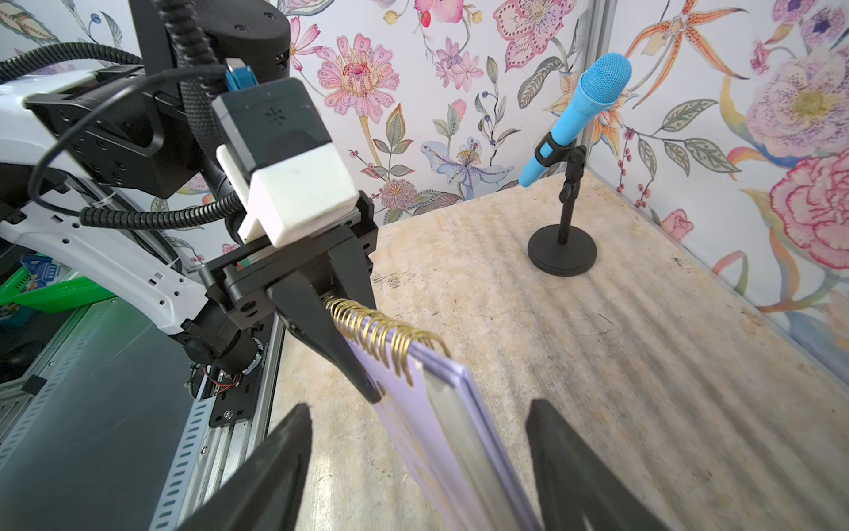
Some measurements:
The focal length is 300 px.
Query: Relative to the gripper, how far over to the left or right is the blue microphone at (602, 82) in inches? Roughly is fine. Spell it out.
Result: Right by eight inches.
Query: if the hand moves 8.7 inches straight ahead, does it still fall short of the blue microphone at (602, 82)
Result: Yes.
